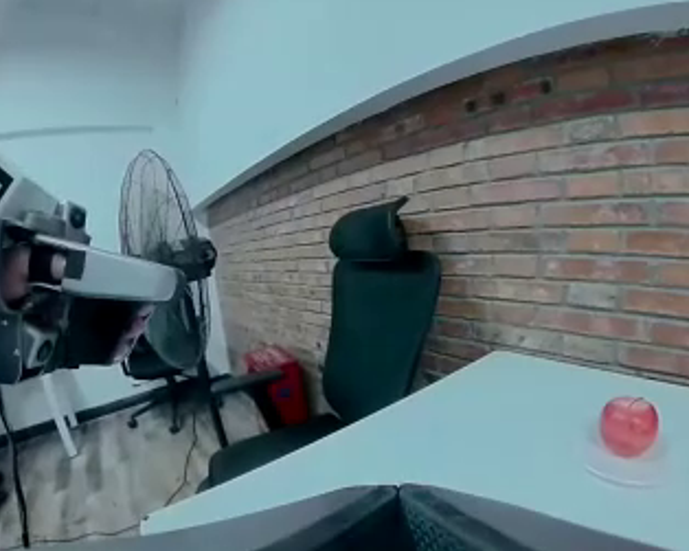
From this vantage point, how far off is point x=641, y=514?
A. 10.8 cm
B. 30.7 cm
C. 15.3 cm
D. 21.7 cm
D.
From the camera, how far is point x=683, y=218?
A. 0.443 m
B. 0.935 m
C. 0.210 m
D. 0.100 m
A.
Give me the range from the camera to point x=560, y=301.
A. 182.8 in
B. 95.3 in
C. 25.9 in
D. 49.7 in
C.
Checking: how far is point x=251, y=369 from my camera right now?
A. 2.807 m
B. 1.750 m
B.
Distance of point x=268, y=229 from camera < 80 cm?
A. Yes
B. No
B.
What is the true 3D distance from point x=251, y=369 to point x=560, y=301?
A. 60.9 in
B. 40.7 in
A.
